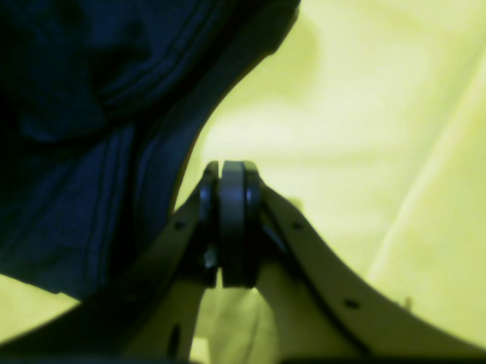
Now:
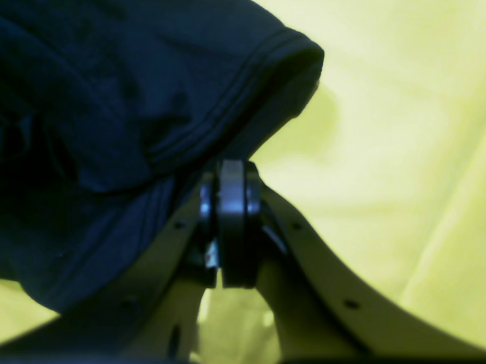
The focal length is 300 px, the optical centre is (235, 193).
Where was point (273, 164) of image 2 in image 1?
[246, 107]
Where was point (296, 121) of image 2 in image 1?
[273, 58]
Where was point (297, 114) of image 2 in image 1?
[273, 51]
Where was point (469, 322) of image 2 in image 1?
[445, 270]
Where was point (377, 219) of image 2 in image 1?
[358, 168]
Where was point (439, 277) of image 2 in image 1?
[419, 227]
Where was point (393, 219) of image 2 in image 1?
[375, 168]
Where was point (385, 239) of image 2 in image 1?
[365, 189]
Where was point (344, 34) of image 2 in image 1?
out of view
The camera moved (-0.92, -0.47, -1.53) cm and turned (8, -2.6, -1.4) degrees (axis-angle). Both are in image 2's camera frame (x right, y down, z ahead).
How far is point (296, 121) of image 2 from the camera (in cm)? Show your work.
Same point in image 1: (273, 58)
Lens distortion: small
With the camera's turn undone = (273, 58) rotated by (-8, 2.6, 1.4) degrees = (287, 106)
Parallax in y = 106 - 121 = -15 px
Pixels from centre = 106 - 193 = -87 px
Depth = (focal length × move down - pixels from centre × move ahead) / parallax = (300 × (-0.47) - (-87) × (-1.53)) / (-15) = (-141 - 133.11) / (-15) = -274.11 / (-15) = 18.3 cm
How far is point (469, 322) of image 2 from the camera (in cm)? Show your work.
Same point in image 1: (445, 270)
Lens distortion: small
With the camera's turn undone = (445, 270) rotated by (-8, 2.6, 1.4) degrees = (475, 326)
Parallax in x = 475 - 469 = 6 px, too small to triangulate
Depth ≈ 19.2 cm
